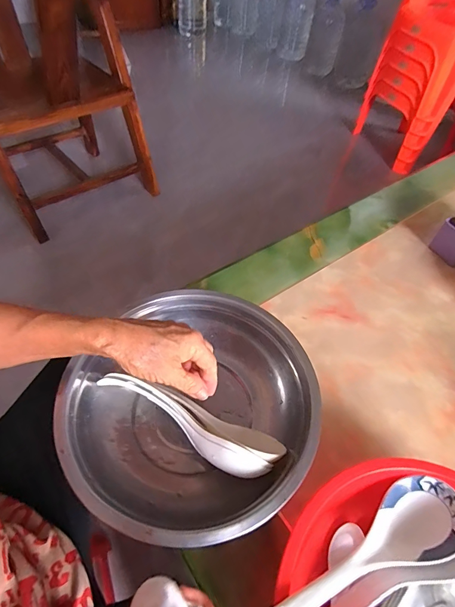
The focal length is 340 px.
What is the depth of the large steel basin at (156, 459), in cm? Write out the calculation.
Edges: (53, 418), (320, 418)
Physical size ≈ 29.4 cm
Apparent size = 320 - 53 = 267 px
Distance = focal length × physical size / apparent size = 340 × 29.4 / 267 = 37.4 cm
